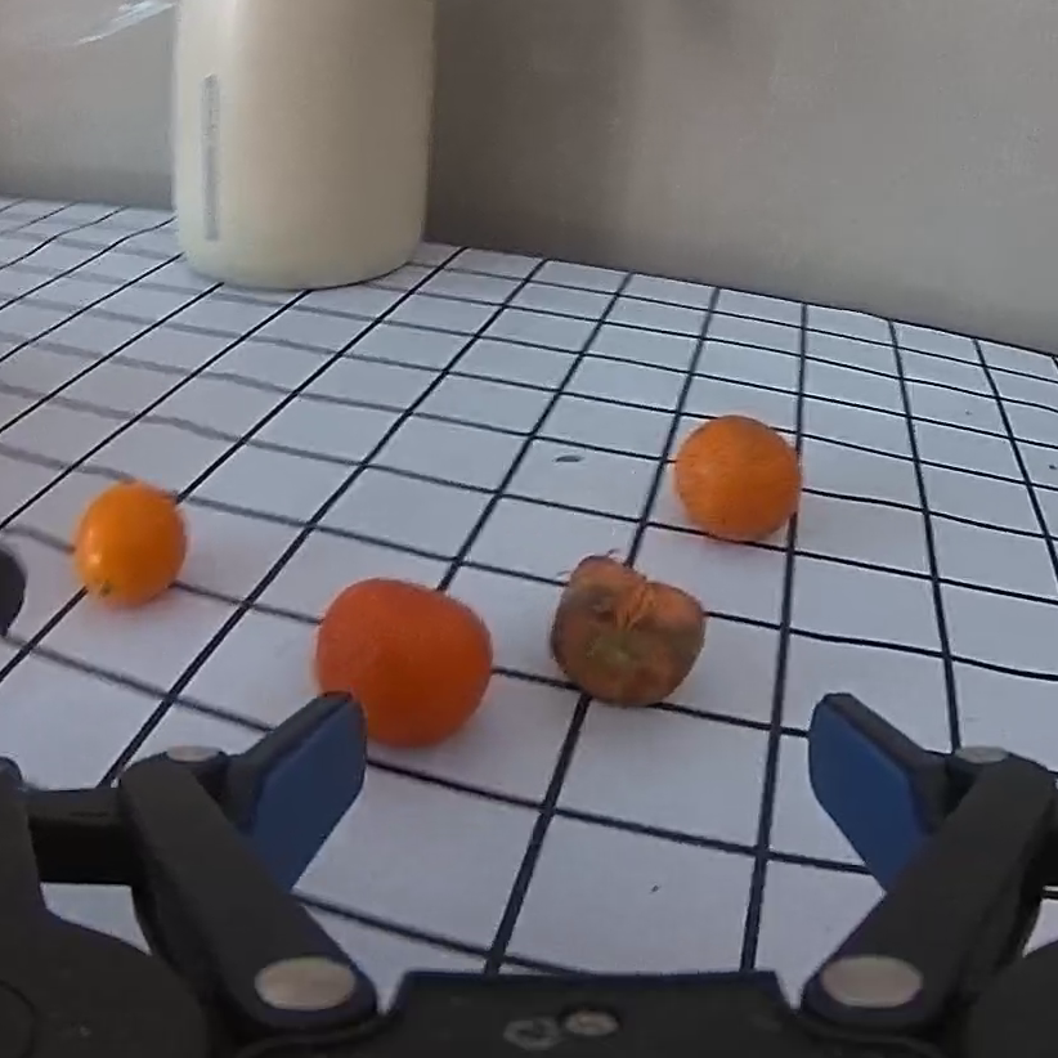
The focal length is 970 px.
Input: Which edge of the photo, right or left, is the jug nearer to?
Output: Left
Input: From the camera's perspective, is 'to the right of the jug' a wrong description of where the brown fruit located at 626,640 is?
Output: No
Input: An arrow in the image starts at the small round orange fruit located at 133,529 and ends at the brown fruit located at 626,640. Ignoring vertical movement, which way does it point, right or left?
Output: Right
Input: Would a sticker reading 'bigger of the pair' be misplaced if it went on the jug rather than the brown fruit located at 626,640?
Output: No
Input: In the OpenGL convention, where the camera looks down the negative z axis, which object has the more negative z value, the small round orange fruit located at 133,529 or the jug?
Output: The jug
